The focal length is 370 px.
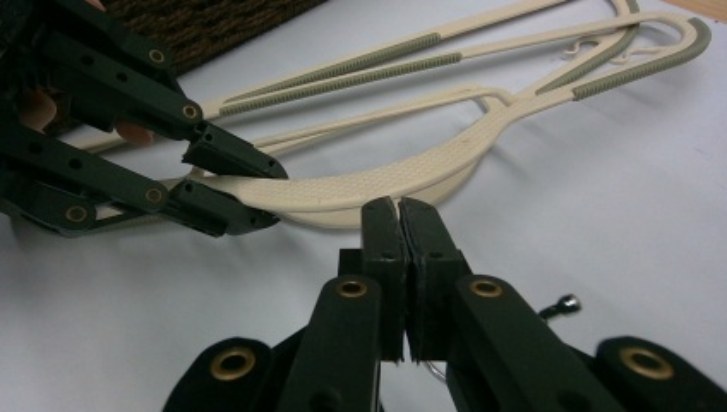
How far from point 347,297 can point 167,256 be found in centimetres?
15.7

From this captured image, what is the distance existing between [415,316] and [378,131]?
0.510 feet

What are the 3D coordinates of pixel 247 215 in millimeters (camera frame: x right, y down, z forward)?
(-47, 4, 151)

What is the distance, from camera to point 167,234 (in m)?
0.197

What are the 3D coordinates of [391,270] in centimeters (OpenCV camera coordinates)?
(0.6, 1.3, 7.6)

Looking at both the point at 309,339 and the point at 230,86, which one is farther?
the point at 230,86

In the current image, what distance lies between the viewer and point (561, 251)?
0.167 m

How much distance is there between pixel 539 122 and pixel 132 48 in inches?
7.74

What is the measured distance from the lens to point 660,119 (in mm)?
199

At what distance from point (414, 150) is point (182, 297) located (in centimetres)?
14.0

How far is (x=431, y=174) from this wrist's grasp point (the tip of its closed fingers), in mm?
29

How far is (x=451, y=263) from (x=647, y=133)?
0.186 meters

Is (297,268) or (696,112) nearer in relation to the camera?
(297,268)

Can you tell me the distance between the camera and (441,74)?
9.36 inches

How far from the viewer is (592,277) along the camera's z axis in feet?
0.523

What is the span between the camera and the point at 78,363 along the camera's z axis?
0.166 metres

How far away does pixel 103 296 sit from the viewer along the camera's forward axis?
18.2 centimetres

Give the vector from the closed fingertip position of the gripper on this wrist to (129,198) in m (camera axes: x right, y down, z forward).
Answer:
(-0.084, -0.009, 0.007)

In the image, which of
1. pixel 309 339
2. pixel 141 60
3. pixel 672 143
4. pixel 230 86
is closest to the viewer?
pixel 309 339

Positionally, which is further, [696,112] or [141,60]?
[696,112]

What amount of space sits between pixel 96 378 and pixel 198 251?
0.221 feet

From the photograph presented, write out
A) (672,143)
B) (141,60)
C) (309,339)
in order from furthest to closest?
(672,143)
(141,60)
(309,339)

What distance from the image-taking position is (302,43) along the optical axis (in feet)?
0.895

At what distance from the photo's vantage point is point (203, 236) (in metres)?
0.194

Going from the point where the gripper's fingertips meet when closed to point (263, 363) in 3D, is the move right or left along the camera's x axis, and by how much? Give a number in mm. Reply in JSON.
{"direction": "left", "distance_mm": 24}

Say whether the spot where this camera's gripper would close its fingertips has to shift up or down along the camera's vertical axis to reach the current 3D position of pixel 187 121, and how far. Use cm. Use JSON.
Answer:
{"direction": "up", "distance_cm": 3.9}

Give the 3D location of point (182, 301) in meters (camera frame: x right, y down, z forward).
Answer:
(-0.086, 0.045, 0.176)
